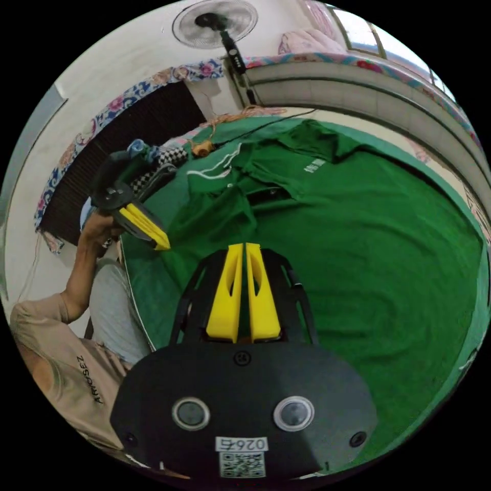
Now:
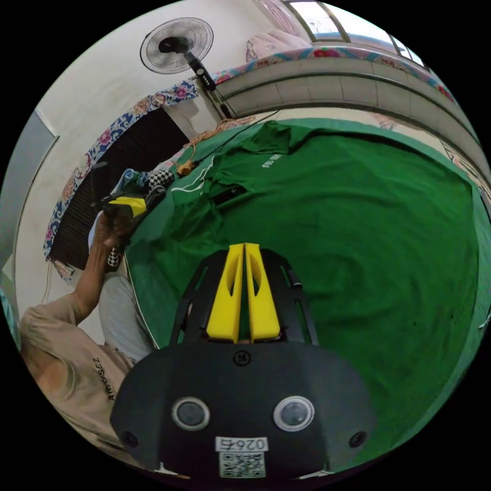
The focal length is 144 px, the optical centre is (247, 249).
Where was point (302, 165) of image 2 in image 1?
[348, 181]
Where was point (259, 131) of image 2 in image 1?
[297, 127]
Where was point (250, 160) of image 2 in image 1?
[288, 158]
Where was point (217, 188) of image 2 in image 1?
[248, 182]
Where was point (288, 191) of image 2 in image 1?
[336, 208]
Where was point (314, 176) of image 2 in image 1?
[362, 197]
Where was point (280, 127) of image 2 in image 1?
[324, 129]
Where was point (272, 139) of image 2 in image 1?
[313, 140]
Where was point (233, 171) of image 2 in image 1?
[268, 166]
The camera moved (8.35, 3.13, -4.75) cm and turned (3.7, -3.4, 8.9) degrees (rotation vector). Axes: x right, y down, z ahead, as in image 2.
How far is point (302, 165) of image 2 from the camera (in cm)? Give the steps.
Same point in image 1: (348, 181)
Lens distortion: too large to triangulate
Estimated depth ≈ 29.9 cm
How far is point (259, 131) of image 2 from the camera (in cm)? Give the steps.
Same point in image 1: (297, 127)
Lens distortion: too large to triangulate
Estimated depth ≈ 41.9 cm
